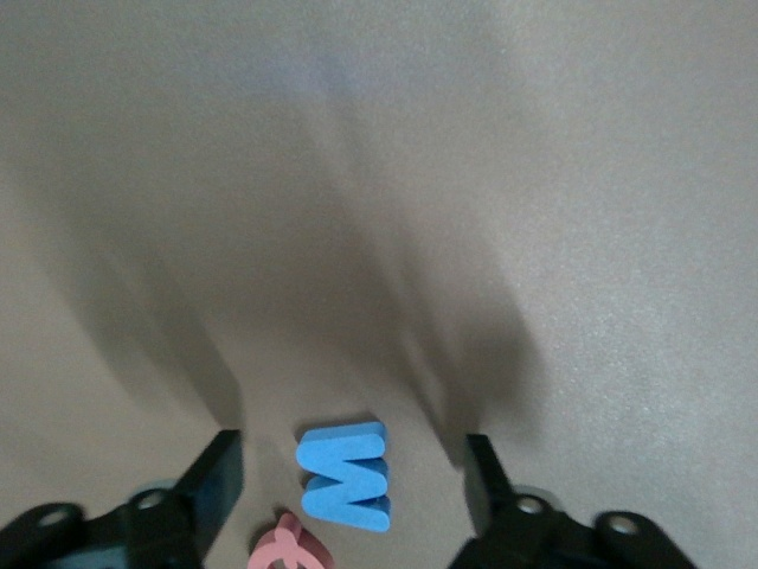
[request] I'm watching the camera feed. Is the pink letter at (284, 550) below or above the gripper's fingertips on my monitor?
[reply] Below.
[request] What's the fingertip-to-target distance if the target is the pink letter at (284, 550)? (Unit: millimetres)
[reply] 42 millimetres.
